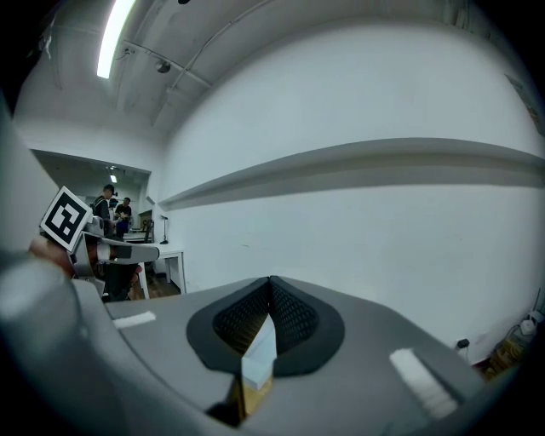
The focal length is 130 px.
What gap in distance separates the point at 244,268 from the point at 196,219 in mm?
942

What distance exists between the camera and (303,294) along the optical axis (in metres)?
0.076

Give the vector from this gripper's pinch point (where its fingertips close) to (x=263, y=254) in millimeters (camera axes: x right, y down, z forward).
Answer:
(-46, 222, 782)

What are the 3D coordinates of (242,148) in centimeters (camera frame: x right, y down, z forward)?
(-20.7, -48.2, 85.6)

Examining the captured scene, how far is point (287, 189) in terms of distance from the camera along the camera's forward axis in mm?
831

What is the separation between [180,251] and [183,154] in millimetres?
1427

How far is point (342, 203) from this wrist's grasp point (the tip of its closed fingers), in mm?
679

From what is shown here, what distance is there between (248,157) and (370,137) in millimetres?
708

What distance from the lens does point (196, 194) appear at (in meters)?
1.511

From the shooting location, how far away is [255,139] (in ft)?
2.600

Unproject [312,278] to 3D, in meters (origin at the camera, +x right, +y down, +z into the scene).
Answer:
(0.246, 0.373, 0.691)

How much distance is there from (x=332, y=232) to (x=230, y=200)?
2.859 ft

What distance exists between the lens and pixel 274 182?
2.918ft

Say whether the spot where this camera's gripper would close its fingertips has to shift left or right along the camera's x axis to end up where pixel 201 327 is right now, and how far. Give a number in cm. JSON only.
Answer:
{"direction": "left", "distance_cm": 2.5}

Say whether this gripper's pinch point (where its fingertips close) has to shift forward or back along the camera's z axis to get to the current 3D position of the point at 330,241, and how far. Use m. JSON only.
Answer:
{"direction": "forward", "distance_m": 0.556}

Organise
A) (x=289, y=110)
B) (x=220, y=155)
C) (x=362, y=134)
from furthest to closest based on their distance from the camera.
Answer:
(x=220, y=155), (x=289, y=110), (x=362, y=134)

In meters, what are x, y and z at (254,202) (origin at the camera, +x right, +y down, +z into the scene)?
(-0.129, -0.101, 0.974)

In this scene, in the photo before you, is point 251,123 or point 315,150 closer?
point 315,150

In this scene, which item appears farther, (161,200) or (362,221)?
(161,200)

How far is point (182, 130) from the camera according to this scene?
1.811 meters

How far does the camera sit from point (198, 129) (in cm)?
136.2

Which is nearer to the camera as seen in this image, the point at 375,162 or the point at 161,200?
the point at 375,162

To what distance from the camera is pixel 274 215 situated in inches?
34.12

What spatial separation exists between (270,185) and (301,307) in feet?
2.896

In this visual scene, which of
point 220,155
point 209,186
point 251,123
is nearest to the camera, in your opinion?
point 251,123

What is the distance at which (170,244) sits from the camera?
74.19 inches

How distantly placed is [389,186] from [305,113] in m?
0.607
